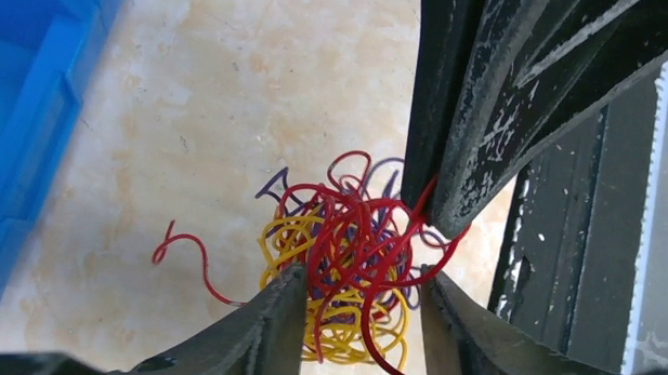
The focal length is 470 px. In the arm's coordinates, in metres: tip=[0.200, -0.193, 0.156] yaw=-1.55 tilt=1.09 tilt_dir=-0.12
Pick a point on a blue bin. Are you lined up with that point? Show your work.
Blue bin: at (2, 17)
Going straight down, the gripper lands at: (361, 278)
Error right in the image ≈ -0.160 m
Error up in the image ≈ 0.134 m
Image right, in the arm's axes = (cos(yaw), sin(yaw)) = (cos(-1.55), sin(-1.55)) = (0.021, -1.000)
Image up, in the arm's axes = (-sin(yaw), cos(yaw)) = (1.000, 0.021)
Move = error right * image right + error up * image up = -0.160 * (0.021, -1.000) + 0.134 * (1.000, 0.021) = (0.131, 0.163) m
Goal = tip + move = (0.200, -0.193) + (0.131, 0.163) = (0.331, -0.030) m
Length of the move = sqrt(0.131^2 + 0.163^2) = 0.209 m
Lined up (within 0.02 m)? 0.209 >= 0.02, so no
